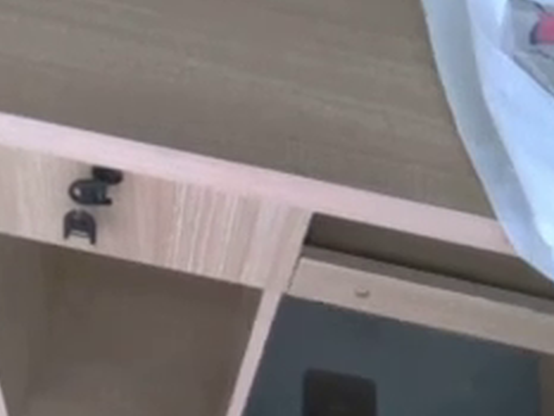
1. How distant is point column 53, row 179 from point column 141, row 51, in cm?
About 10.8 cm
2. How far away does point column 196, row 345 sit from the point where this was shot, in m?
About 1.067 m
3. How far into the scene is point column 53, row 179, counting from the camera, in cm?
About 53.4 cm
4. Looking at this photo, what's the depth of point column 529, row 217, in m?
About 0.492 m
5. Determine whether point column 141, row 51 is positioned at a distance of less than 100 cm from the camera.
Yes
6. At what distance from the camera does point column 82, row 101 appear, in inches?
About 19.7 in
